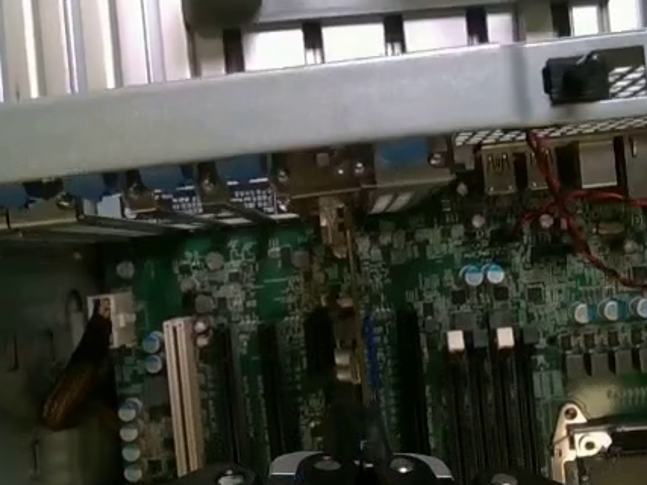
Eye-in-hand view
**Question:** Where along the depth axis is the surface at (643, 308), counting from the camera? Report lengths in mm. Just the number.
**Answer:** 257

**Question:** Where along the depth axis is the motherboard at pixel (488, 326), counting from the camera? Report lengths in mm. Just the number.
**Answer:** 265

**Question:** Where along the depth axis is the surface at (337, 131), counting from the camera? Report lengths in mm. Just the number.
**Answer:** 117

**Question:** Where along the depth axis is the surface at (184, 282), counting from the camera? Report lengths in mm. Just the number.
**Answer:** 270

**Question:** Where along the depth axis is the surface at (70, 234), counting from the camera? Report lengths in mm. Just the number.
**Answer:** 195

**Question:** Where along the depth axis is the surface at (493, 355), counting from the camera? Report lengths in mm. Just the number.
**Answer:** 260

